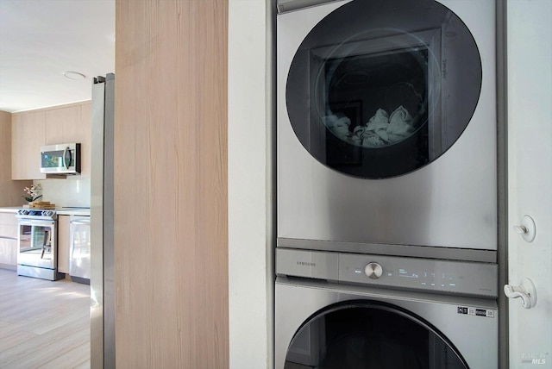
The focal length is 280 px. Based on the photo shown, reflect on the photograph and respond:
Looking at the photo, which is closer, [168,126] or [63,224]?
[168,126]

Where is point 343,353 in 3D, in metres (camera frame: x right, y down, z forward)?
(0.18, 0.44, 0.72)

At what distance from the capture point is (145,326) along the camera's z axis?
3.58 feet

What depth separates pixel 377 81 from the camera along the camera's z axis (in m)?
0.71

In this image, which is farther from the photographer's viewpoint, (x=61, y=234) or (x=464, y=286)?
(x=61, y=234)

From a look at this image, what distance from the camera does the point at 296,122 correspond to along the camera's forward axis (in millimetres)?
778

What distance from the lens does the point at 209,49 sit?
97cm

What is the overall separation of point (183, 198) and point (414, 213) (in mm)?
746

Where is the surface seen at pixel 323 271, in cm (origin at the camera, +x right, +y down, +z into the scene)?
(13, 23, 75)

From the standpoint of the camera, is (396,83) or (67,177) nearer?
(396,83)

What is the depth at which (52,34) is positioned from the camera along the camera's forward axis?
2.41 metres

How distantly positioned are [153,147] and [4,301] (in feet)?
11.9

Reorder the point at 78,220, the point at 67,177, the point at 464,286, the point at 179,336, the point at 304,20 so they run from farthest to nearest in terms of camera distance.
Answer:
the point at 67,177 → the point at 78,220 → the point at 179,336 → the point at 304,20 → the point at 464,286

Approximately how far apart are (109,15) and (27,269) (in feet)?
13.1

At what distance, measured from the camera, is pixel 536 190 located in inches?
19.4

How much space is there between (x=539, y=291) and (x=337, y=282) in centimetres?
40

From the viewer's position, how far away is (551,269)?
444mm

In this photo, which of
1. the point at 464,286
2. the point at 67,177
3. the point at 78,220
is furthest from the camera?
the point at 67,177

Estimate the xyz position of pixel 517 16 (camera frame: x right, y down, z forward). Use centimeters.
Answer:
(47, -33, 54)

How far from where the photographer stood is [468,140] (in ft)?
2.10

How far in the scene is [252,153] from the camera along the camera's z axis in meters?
0.81

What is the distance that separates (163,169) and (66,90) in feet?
12.7

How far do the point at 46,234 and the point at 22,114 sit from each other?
237 cm
